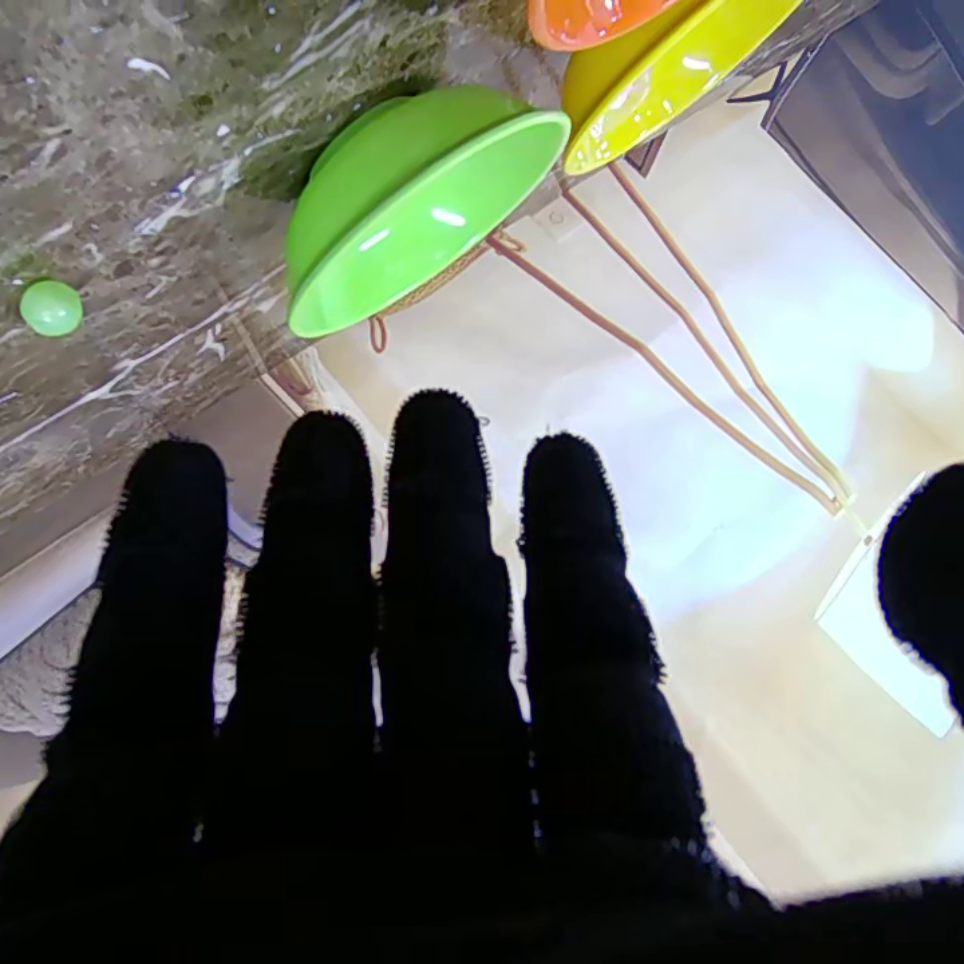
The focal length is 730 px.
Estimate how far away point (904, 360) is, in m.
0.89
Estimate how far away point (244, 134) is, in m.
0.25
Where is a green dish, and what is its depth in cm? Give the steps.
Location: (430, 169)
Edge pixels: (288, 280), (520, 102)
Size in pixels = sqrt((520 - 288)^2 + (280 - 102)^2) = 292 px
True size ≈ 11.3 cm
Distance from the camera = focal length * true size / size in pixels = 730 * 11.3 / 292 = 28.2 cm
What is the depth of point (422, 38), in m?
0.27
